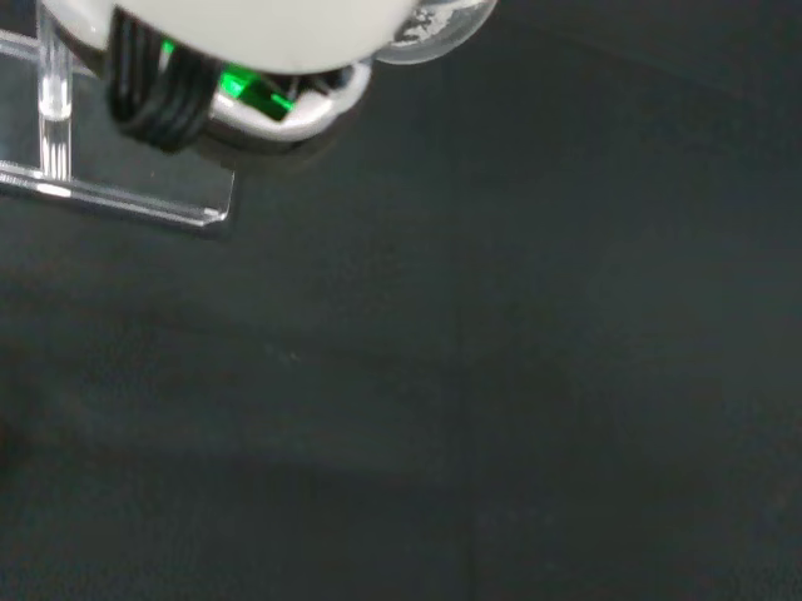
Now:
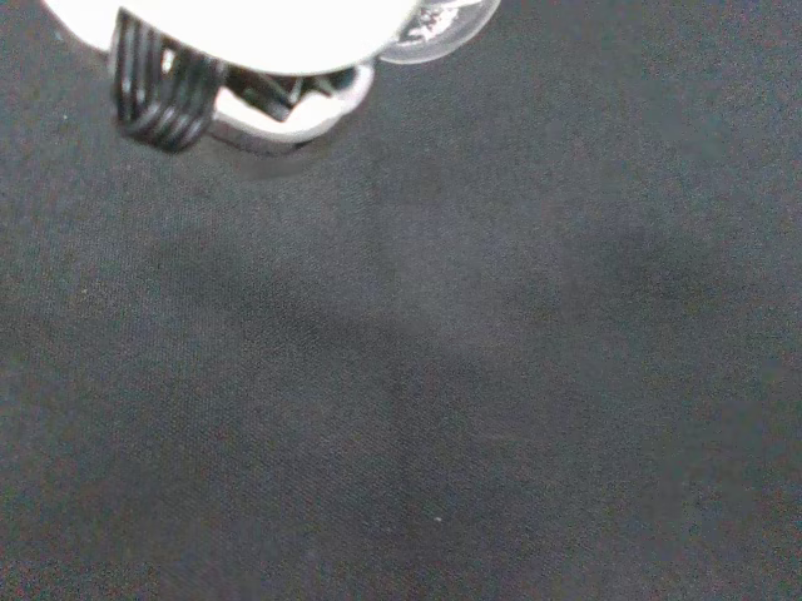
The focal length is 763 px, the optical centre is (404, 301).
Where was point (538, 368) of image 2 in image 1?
[521, 333]
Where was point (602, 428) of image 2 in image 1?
[545, 359]
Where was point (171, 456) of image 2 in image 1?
[383, 336]
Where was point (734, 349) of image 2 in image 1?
[604, 342]
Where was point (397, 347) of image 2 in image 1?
[466, 314]
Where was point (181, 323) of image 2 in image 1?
[385, 291]
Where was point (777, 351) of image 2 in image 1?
[622, 346]
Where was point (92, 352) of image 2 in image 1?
[354, 295]
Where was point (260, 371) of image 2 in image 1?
[414, 313]
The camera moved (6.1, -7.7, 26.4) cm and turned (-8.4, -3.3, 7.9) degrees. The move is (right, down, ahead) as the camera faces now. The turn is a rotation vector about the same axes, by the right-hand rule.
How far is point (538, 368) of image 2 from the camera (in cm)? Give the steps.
Match in image 1: (521, 333)
Lens distortion: small
With the camera's turn undone = (521, 333) rotated by (8.4, 3.3, -7.9) degrees = (563, 201)
Shift in y = 201 - 368 = -167 px
Pixels from centre = 201 - 301 = -100 px
Depth = (focal length · move down - pixels from centre · move ahead) / shift = (763 · (-7.7) - (-100) · 26.4) / (-167) = (-5875.1 - (-2640)) / (-167) = -3235.1 / (-167) = 19.4 cm
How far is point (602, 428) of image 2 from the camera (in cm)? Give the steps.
Match in image 1: (545, 359)
Lens distortion: small
With the camera's turn undone = (545, 359) rotated by (8.4, 3.3, -7.9) degrees = (590, 224)
Shift in y = 224 - 428 = -204 px
Pixels from centre = 224 - 301 = -77 px
Depth = (focal length · move down - pixels from centre · move ahead) / shift = (763 · (-7.7) - (-77) · 26.4) / (-204) = (-5875.1 - (-2032.8)) / (-204) = -3842.3 / (-204) = 18.8 cm
